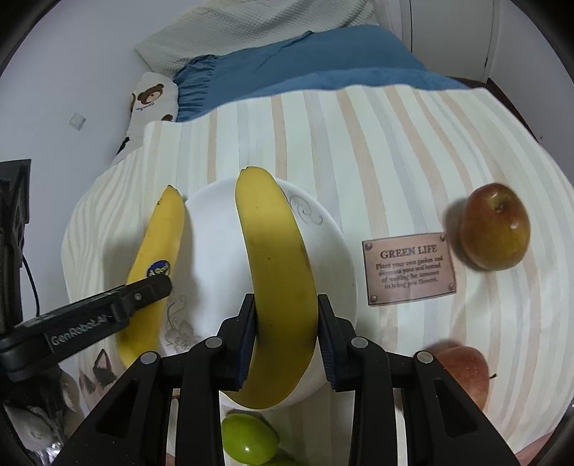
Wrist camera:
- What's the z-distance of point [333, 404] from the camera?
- Estimated at 0.127 metres.
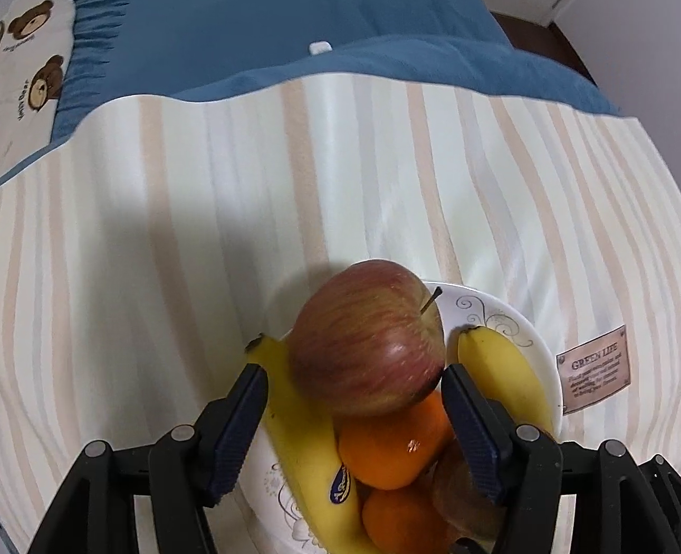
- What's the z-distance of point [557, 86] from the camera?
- Estimated at 0.187 metres.
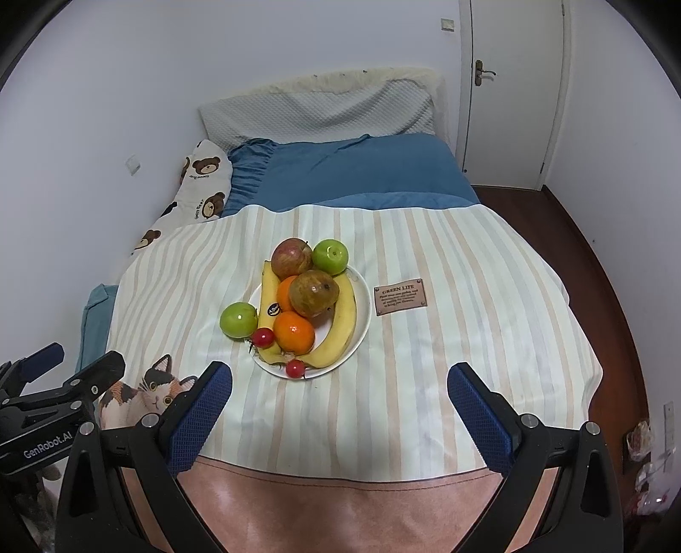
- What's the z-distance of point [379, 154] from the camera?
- Estimated at 1.196 metres.
